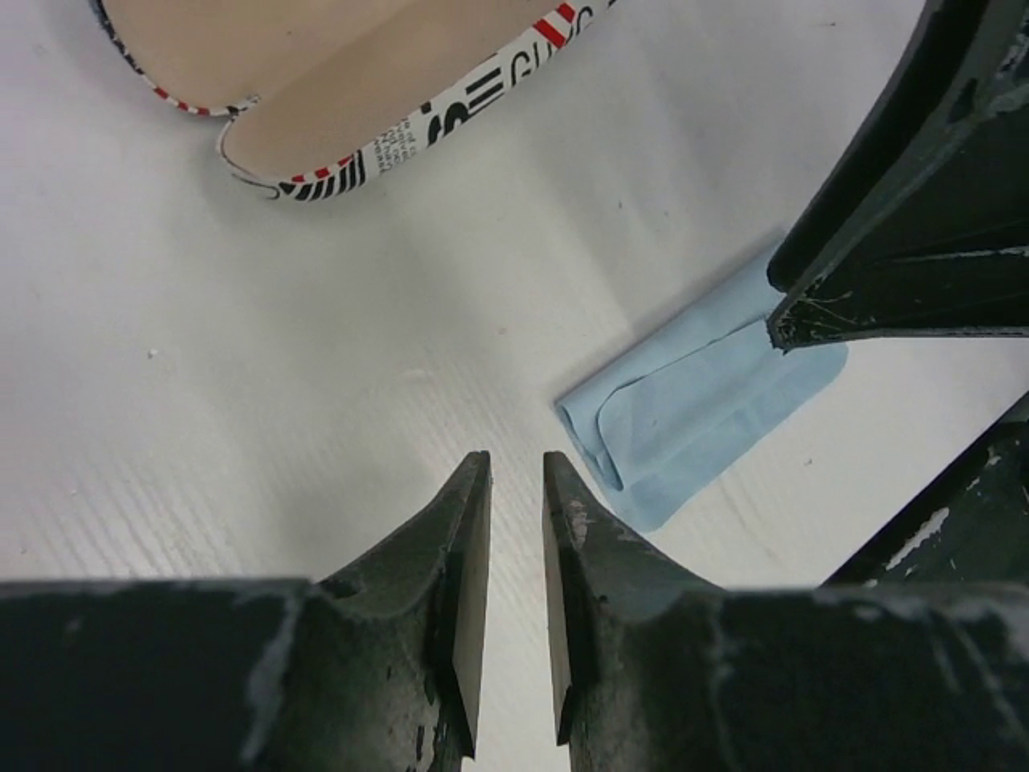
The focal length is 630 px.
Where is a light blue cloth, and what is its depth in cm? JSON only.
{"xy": [680, 406], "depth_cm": 23.6}
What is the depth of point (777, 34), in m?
0.28
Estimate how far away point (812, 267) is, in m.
0.18
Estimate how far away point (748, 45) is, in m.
0.27
